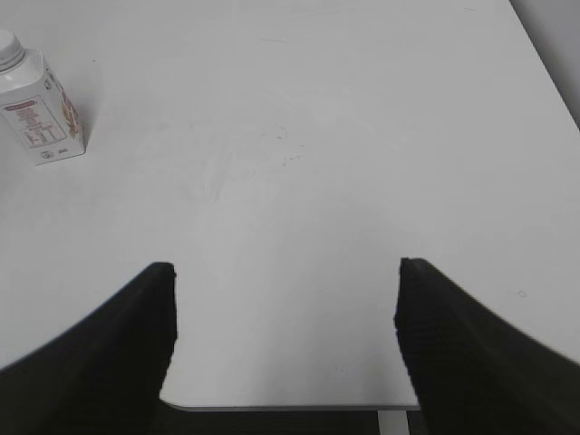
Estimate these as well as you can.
gripper pushed 50cm where it points... still short of the cap seen at 9,50? Answer yes or no.
no
How big a vertical shift, in the end effector's frame, aims the gripper at the cap seen at 9,50?
3.4cm up
What is the lateral distance, with direction, from the gripper tips to the cap seen at 9,50?
22.2cm left
